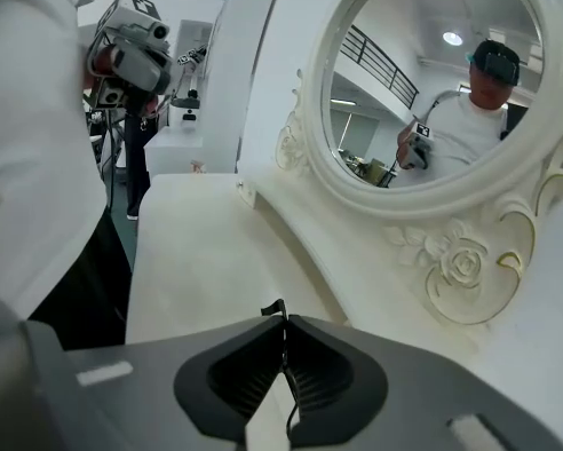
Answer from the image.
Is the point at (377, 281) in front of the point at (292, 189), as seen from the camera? Yes.
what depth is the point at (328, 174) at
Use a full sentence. The picture puts the point at (328, 174) at a depth of 15.1 inches.
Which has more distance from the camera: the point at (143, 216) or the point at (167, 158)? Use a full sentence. Of the point at (167, 158) and the point at (143, 216), the one farther from the camera is the point at (167, 158).
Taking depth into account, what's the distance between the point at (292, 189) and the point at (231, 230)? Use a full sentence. The segment joining the point at (292, 189) and the point at (231, 230) has a length of 7.9 inches.
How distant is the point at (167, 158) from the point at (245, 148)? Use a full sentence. The distance separating the point at (245, 148) and the point at (167, 158) is roughly 21.3 inches.
